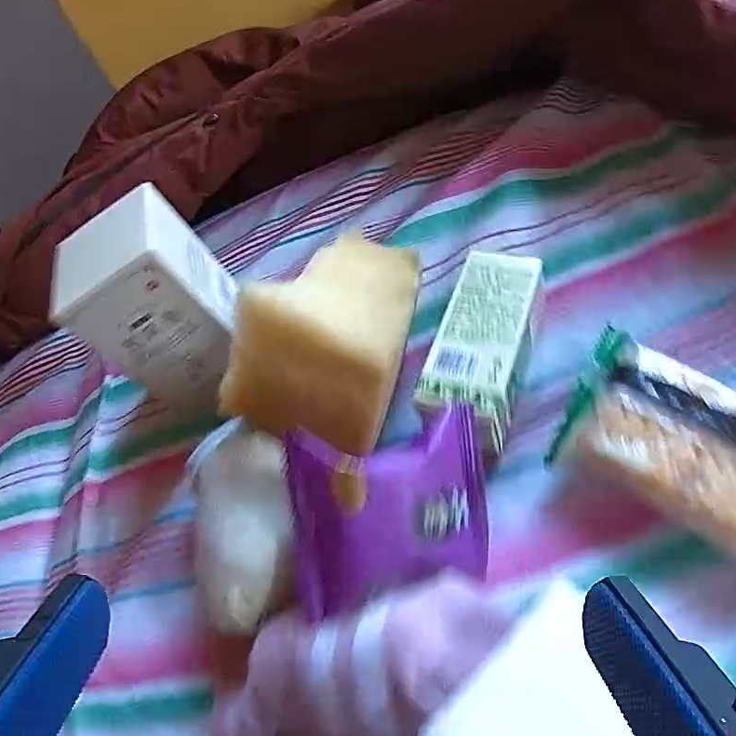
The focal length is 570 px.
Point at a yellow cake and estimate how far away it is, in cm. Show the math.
Pixel: (320, 345)
Endpoints: (236, 311), (402, 358)
Size in the image = sqrt((402 - 236)^2 + (358 - 311)^2) = 173 px
Physical size: about 5.5 cm
Distance from the camera = focal length * physical size / size in the image = 570 * 5.5 / 173 = 18.1 cm
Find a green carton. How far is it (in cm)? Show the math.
Pixel: (483, 331)
Endpoints: (436, 337), (523, 358)
Size in the image = sqrt((523 - 436)^2 + (358 - 337)^2) = 89 px
Physical size: about 3.2 cm
Distance from the camera = focal length * physical size / size in the image = 570 * 3.2 / 89 = 20.5 cm
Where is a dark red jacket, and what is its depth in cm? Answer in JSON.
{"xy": [581, 38], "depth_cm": 23.4}
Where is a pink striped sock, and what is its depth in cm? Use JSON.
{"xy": [348, 680], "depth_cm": 14.6}
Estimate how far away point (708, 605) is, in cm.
14.5
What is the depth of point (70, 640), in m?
0.089
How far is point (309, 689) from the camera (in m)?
0.152
